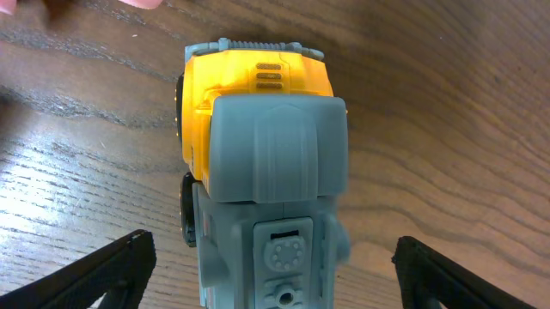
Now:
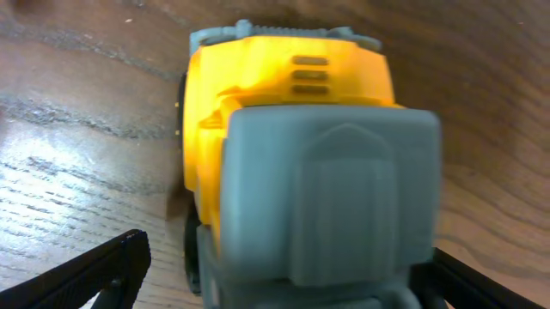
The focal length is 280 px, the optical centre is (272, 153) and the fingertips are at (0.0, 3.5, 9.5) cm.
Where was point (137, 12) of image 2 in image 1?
[141, 29]
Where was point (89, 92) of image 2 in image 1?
[103, 90]
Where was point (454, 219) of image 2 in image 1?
[400, 194]
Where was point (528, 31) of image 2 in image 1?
[448, 44]
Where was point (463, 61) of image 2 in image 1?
[398, 66]
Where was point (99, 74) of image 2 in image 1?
[111, 76]
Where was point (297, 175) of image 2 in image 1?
[255, 135]
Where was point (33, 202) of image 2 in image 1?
[56, 180]
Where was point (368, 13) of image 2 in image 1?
[321, 30]
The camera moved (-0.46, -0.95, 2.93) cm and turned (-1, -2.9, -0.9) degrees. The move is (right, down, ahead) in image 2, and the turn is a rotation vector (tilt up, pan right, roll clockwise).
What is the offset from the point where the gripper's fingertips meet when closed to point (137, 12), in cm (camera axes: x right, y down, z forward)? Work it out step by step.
In image 1: (141, 29)
Lens distortion: small
Without the rotation = (141, 29) rotated by (1, 2.9, 0.9) degrees = (159, 24)
Disparity in x = 159 - 137 = 22 px
Pixels from centre = 159 - 272 = -113 px
Depth = (focal length · move right - pixels from centre · move ahead) / disparity = (280 · (-0.46) - (-113) · 2.93) / 22 = (-128.8 - (-331.09)) / 22 = 202.29 / 22 = 9.2 cm
Right of the camera = (x - centre x) · depth / focal length = (137 - 272) · 9.2 / 280 = -4.4 cm
Down from the camera = (y - centre y) · depth / focal length = (12 - 153) · 9.2 / 280 = -4.6 cm
Offset = (right, down, depth) - fingertips = (-4.4, -4.6, 9.2) - (0.0, 3.5, 9.5) = (-4.4, -8.1, -0.3) cm
Between the fingers? no
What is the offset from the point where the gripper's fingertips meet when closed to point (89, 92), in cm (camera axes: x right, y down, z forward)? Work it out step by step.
In image 1: (103, 90)
Lens distortion: small
Without the rotation = (103, 90) rotated by (1, 2.9, 0.9) degrees = (122, 84)
Disparity in x = 122 - 89 = 33 px
Pixels from centre = 122 - 272 = -150 px
Depth = (focal length · move right - pixels from centre · move ahead) / disparity = (280 · (-0.46) - (-150) · 2.93) / 33 = (-128.8 - (-439.5)) / 33 = 310.7 / 33 = 9.4 cm
Right of the camera = (x - centre x) · depth / focal length = (89 - 272) · 9.4 / 280 = -6.1 cm
Down from the camera = (y - centre y) · depth / focal length = (92 - 153) · 9.4 / 280 = -2.0 cm
Offset = (right, down, depth) - fingertips = (-6.1, -2.0, 9.4) - (0.0, 3.5, 9.5) = (-6.1, -5.5, -0.1) cm
Between the fingers? no
